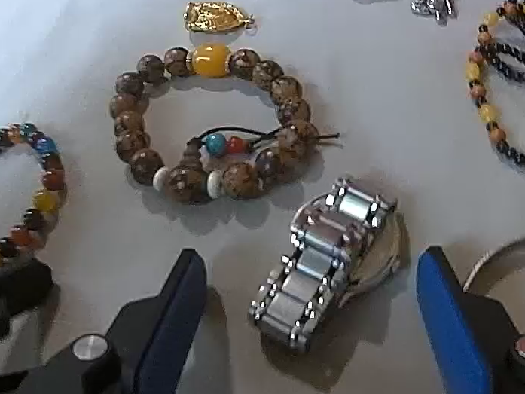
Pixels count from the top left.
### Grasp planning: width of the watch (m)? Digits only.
0.024

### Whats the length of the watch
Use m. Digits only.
0.048

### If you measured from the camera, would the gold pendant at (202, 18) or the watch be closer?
watch

